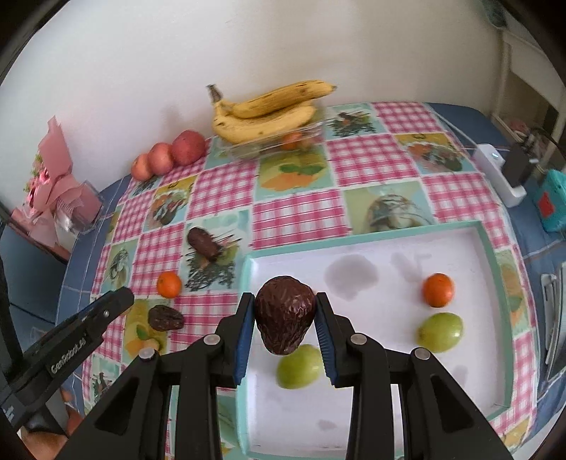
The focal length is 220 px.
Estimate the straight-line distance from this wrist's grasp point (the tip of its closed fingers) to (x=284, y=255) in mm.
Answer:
119

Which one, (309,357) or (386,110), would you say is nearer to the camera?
(309,357)

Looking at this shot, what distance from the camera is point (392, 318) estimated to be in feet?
0.63

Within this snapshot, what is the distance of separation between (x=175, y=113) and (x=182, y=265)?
0.37 meters

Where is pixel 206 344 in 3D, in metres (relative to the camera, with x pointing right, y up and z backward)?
(-0.028, -0.038, -0.071)

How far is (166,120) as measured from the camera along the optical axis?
0.41 meters

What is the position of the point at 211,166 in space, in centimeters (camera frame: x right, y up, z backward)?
(-14.1, 15.4, -40.1)

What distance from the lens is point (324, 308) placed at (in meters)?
0.10

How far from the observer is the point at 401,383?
0.06 m

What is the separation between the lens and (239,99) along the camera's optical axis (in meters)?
0.39

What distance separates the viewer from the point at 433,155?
263 millimetres

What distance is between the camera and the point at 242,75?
338 millimetres

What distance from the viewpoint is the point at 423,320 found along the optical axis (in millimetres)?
181

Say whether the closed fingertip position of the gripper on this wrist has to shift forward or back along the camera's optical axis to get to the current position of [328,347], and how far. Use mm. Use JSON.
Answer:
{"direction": "back", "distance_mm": 50}

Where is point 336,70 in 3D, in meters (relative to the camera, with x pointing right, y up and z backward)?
(0.110, 0.346, -0.323)

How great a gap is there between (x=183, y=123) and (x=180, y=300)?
0.41 meters

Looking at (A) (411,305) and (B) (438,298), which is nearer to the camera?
(B) (438,298)

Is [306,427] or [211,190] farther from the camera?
[211,190]

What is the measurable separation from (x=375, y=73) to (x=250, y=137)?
0.999 feet

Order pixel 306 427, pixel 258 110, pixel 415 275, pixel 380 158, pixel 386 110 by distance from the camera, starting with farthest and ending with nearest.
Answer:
1. pixel 386 110
2. pixel 258 110
3. pixel 380 158
4. pixel 415 275
5. pixel 306 427

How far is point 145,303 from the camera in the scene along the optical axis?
28.9 centimetres

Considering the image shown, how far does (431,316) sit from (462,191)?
0.19 metres

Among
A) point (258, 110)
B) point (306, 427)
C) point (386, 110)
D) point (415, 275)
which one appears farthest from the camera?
point (386, 110)

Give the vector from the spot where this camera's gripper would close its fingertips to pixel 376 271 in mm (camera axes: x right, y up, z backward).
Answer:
(102, 5, -91)

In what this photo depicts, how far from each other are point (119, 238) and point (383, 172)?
52.5 centimetres

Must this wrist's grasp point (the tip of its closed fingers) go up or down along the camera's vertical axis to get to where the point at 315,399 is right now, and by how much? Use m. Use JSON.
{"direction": "down", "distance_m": 0.119}

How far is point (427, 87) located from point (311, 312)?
537mm
